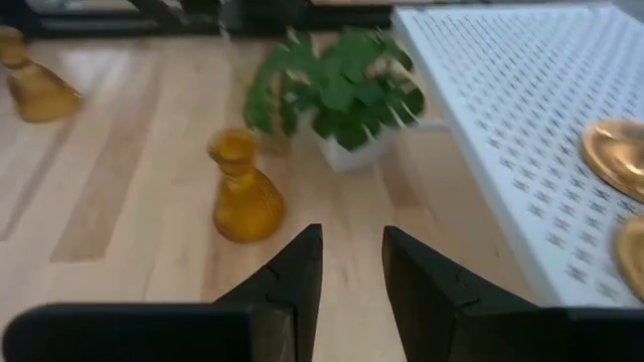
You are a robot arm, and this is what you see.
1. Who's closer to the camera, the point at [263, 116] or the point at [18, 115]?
the point at [263, 116]
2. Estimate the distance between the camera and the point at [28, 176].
roughly 0.340 m
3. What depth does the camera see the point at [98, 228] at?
roughly 0.302 m
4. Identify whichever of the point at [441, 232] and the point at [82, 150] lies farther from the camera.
the point at [82, 150]
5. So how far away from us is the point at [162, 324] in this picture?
roughly 0.035 m
